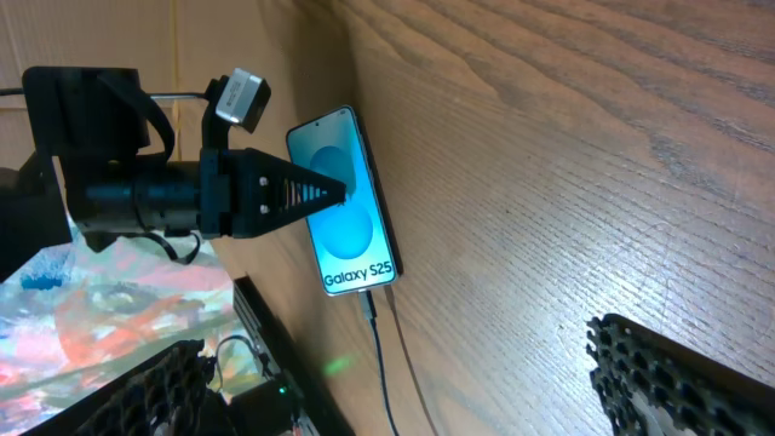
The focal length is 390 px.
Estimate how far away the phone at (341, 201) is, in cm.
31.7
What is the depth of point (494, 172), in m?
0.23
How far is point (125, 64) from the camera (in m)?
0.67
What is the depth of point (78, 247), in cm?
79.8
